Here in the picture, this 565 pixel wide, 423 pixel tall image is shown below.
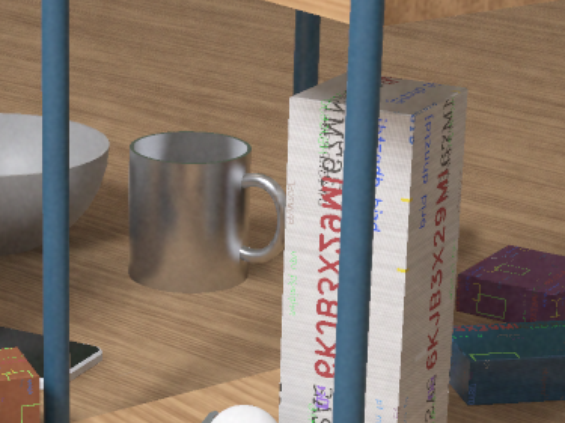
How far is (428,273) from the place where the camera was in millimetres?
1094

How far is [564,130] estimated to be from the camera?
191.5 centimetres

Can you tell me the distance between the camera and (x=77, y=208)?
1.50m

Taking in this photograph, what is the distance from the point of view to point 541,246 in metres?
1.58

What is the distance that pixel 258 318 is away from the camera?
1.41 metres

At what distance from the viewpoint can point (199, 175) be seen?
4.679ft

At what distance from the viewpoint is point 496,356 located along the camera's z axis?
1.27m

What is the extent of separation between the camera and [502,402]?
1.27 meters
